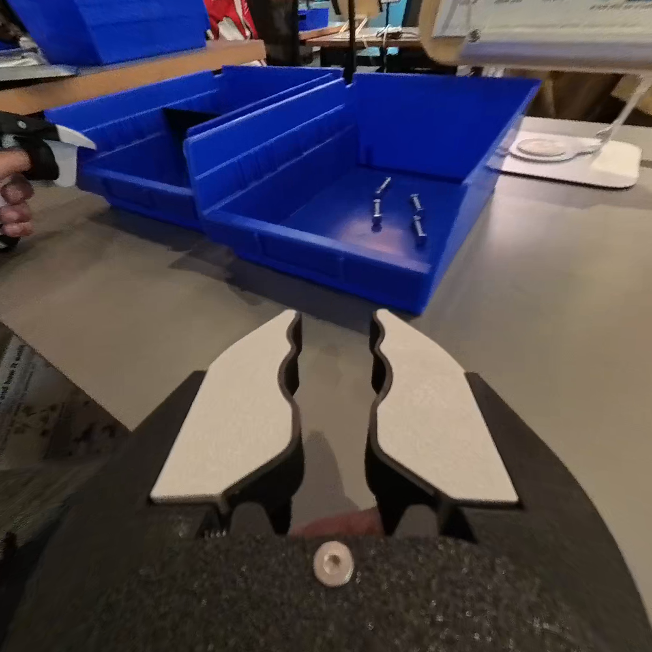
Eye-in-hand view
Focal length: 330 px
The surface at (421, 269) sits 20.4 cm from the camera.
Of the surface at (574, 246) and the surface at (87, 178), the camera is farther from the surface at (87, 178).
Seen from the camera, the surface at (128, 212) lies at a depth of 41.4 cm.
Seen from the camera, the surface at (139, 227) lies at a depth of 38.7 cm.
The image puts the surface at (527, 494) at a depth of 6.0 cm.
